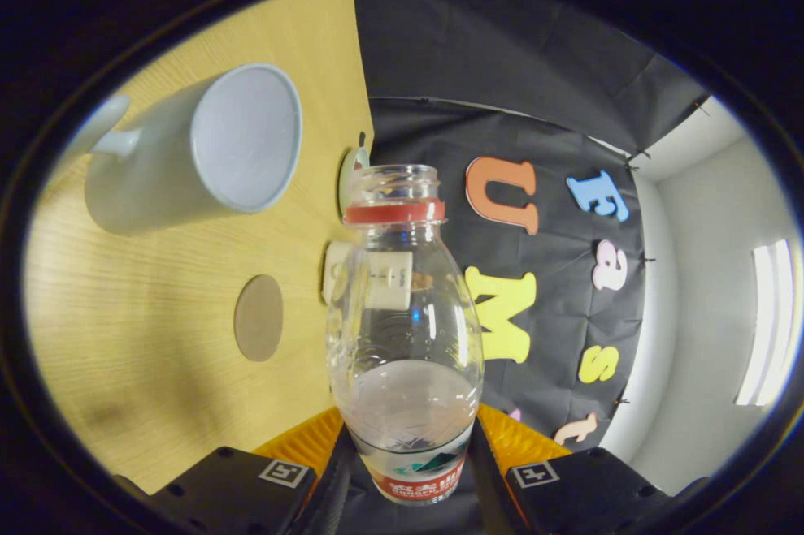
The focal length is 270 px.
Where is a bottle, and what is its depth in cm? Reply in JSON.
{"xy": [406, 338], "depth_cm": 8.3}
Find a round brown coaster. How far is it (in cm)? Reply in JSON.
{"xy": [258, 317], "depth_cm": 26.7}
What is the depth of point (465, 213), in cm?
84.8
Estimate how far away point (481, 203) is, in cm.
85.9
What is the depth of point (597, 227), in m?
0.957
